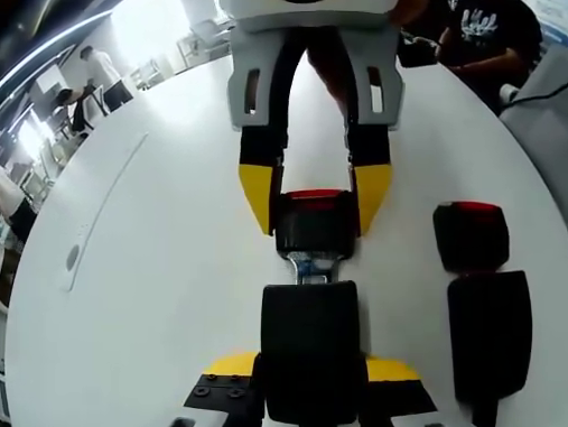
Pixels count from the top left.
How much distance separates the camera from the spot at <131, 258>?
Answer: roughly 18.9 cm
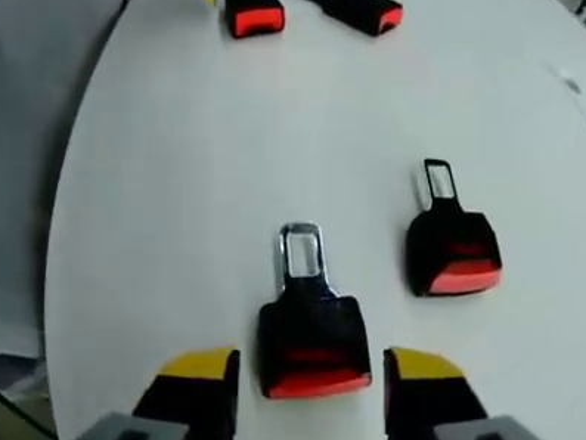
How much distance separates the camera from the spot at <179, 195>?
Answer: roughly 18.2 cm
